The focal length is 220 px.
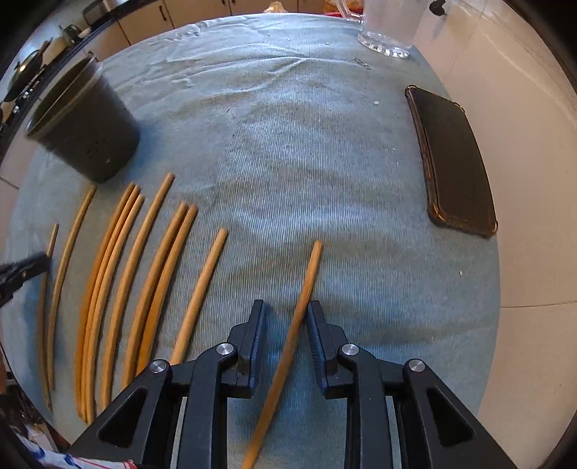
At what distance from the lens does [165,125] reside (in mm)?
159

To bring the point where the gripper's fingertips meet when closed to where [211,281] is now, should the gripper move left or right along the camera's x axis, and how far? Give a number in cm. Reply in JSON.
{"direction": "left", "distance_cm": 4.6}

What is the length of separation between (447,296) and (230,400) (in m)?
0.16

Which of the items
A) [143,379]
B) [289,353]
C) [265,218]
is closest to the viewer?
[143,379]

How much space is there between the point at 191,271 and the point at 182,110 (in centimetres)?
15.2

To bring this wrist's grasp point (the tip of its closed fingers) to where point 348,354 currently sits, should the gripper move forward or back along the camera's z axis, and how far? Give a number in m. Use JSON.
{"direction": "back", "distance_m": 0.055}

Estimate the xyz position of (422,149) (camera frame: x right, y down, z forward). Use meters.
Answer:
(0.116, -0.083, 0.145)

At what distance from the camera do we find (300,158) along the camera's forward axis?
0.481ft

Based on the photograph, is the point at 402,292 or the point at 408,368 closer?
the point at 408,368

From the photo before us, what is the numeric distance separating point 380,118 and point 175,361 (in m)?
0.24

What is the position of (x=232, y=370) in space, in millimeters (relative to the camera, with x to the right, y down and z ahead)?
(-19, 43, 69)

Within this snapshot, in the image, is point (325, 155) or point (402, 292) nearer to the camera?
point (402, 292)

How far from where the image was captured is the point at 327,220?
0.14 meters

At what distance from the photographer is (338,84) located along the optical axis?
0.544 feet

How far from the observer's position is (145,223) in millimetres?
135

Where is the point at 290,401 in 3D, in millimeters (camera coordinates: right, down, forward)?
(3, 94, 112)

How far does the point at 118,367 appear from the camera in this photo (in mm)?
116

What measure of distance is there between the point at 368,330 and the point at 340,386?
0.212ft

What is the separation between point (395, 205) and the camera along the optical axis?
139mm

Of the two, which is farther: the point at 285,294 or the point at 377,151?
the point at 377,151

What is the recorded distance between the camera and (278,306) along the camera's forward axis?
0.415ft

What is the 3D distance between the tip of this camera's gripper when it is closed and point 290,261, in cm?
3.0

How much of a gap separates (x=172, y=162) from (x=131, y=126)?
0.205 feet

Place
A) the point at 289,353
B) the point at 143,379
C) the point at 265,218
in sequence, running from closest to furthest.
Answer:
1. the point at 143,379
2. the point at 289,353
3. the point at 265,218

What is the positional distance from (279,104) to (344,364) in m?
0.19

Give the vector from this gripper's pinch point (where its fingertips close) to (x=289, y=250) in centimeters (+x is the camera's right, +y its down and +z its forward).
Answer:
(0.2, -3.6, 0.3)

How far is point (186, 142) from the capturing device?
15.3 centimetres
